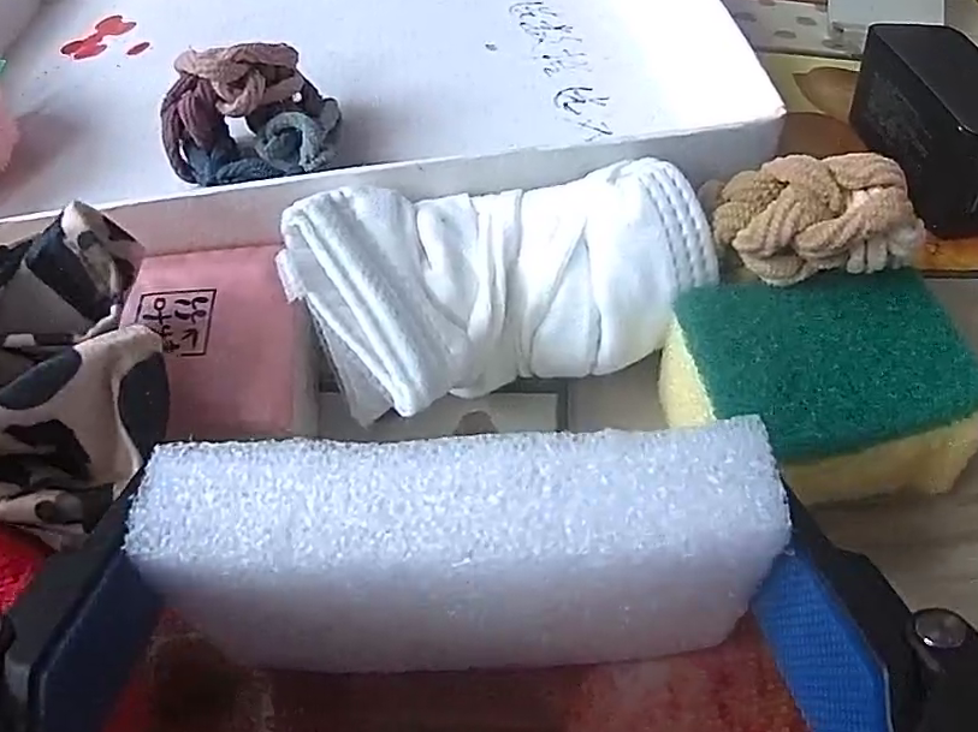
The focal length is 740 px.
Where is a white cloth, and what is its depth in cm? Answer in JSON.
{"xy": [463, 296], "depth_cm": 14.0}
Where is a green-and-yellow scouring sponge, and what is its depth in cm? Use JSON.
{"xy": [864, 382], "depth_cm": 11.7}
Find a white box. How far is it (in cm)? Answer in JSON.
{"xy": [503, 24], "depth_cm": 26.8}
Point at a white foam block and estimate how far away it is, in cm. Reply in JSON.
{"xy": [482, 551], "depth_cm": 8.7}
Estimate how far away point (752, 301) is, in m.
0.134
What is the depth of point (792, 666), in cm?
8.2
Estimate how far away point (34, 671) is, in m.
0.062
